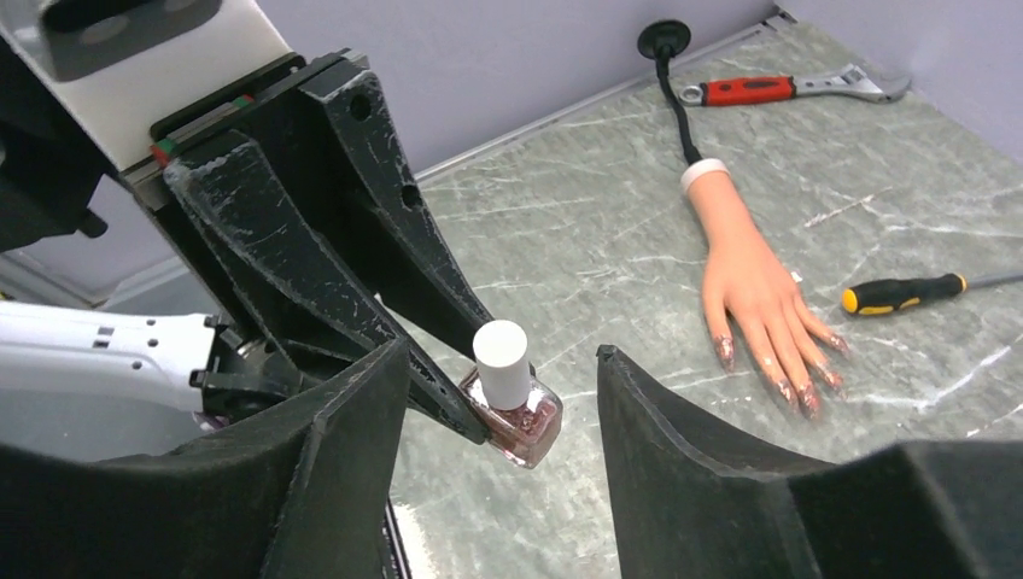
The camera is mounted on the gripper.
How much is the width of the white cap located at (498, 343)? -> around 1.5 centimetres
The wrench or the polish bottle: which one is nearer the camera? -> the polish bottle
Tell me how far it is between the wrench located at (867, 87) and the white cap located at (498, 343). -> around 66.3 centimetres
